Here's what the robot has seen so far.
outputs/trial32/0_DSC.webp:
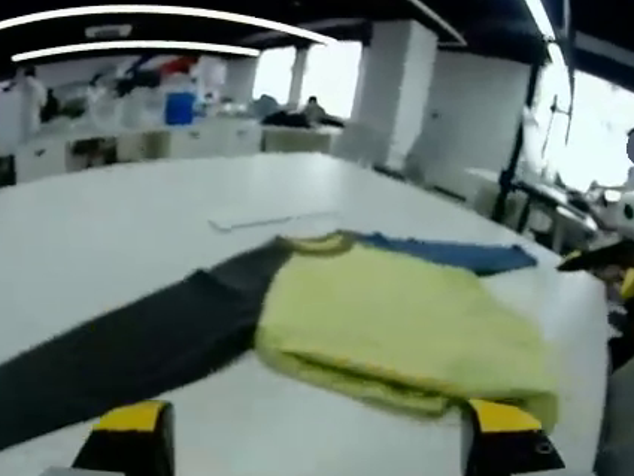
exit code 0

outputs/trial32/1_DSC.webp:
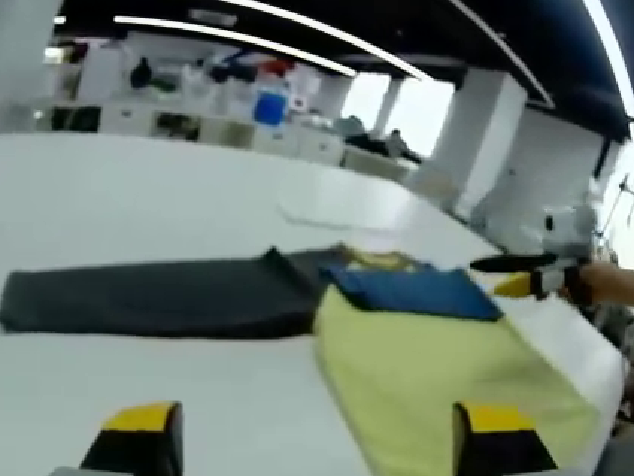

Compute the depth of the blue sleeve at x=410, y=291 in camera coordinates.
42.0 centimeters
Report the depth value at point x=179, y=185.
55.4 centimeters
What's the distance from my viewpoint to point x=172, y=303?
26.3 centimeters
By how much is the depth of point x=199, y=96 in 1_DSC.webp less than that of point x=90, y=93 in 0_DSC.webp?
249.0 centimeters
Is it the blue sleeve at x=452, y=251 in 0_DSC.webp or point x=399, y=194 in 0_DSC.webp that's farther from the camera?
point x=399, y=194 in 0_DSC.webp
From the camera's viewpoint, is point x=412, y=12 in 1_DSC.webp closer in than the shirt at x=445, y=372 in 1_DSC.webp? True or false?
false
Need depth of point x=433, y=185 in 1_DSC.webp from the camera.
273.6 centimeters
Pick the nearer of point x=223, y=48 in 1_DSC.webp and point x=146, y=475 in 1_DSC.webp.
point x=146, y=475 in 1_DSC.webp
